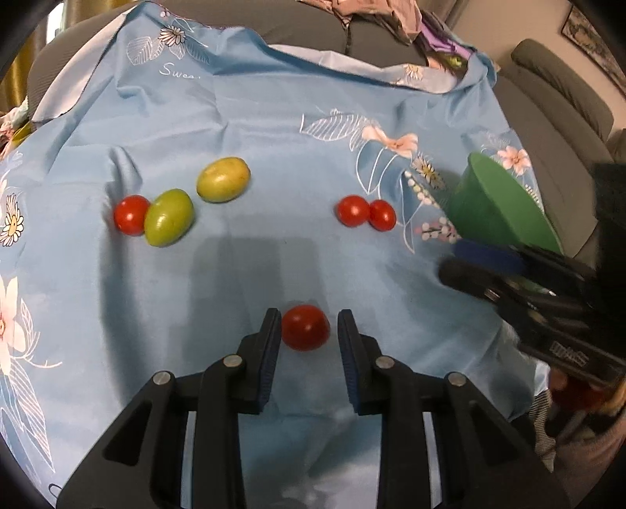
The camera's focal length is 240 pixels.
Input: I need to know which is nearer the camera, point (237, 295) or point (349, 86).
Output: point (237, 295)
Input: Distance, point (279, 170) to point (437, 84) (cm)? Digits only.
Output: 58.1
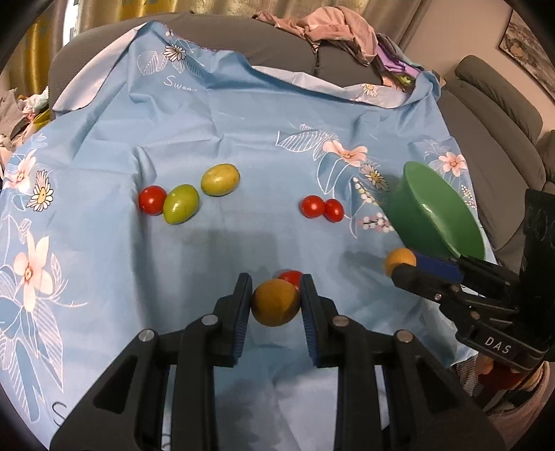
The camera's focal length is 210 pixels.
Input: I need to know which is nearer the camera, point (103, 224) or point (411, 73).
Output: point (103, 224)
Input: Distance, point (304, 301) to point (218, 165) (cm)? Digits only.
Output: 18.2
